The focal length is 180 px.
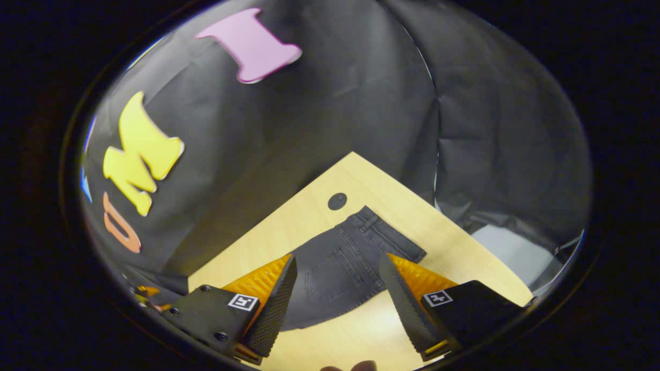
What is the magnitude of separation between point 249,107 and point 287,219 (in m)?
0.349

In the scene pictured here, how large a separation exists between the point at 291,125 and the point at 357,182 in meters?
0.240

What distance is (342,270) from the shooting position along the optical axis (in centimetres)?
28.3

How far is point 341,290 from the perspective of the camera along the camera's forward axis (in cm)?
25.5

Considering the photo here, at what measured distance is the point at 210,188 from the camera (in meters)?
0.381

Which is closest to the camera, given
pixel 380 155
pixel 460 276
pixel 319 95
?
pixel 460 276

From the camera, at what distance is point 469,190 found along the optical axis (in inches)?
27.14

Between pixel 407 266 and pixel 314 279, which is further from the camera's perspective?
pixel 314 279

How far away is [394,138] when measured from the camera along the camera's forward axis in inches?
20.71

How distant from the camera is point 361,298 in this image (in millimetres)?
229

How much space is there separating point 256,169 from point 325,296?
0.376 meters

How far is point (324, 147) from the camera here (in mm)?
489

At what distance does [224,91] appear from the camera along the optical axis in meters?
0.283

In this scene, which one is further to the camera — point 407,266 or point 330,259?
point 330,259

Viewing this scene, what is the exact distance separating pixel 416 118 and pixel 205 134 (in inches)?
25.08

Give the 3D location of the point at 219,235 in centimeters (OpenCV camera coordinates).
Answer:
(-36.6, 18.6, 46.3)

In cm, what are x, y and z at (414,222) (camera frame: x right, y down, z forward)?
(16.2, 8.1, 29.8)

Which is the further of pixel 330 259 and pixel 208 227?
pixel 208 227

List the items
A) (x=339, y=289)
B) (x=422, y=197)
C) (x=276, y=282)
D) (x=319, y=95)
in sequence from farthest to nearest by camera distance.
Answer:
(x=422, y=197), (x=319, y=95), (x=339, y=289), (x=276, y=282)

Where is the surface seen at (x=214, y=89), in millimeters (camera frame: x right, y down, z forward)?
(-268, -252, 269)

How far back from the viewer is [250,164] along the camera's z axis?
41.0 centimetres

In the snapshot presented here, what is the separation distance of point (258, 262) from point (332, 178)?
34.5 centimetres

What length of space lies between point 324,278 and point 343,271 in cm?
4.1
